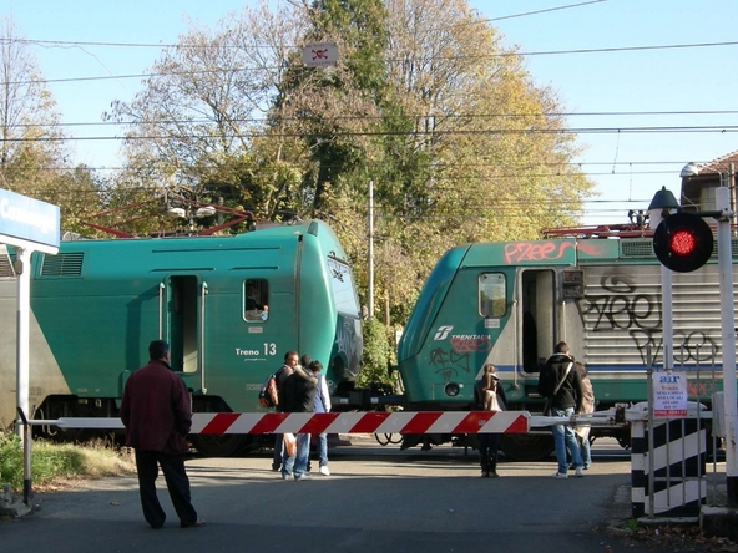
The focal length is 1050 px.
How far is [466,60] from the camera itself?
37.1m

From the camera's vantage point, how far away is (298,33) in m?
32.3

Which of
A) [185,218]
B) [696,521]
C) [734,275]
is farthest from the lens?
[185,218]

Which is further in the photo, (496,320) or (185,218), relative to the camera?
(185,218)

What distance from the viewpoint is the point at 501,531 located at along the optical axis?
30.6ft

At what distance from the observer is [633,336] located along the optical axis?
15.8m

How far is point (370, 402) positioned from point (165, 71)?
1660 centimetres

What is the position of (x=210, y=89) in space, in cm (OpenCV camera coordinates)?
(-459, -542, 3025)

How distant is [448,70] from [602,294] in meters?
22.3

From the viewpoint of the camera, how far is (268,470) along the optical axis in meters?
14.9

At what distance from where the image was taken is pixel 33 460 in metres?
12.4

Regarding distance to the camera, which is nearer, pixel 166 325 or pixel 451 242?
pixel 166 325

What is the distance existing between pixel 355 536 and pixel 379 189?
2610 centimetres

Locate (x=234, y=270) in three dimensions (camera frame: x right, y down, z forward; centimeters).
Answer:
(-214, -9, 1673)

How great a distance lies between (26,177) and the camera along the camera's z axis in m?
34.9

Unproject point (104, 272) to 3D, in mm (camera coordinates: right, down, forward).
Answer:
(-4334, -71, 17141)

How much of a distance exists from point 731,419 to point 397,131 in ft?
89.1

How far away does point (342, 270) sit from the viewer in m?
18.2

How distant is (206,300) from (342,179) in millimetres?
16544

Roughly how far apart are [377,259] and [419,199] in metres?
4.11

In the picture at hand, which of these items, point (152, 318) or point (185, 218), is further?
point (185, 218)

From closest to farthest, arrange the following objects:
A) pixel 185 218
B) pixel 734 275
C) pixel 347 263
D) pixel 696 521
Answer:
pixel 696 521 < pixel 734 275 < pixel 347 263 < pixel 185 218

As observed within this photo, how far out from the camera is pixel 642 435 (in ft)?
30.0
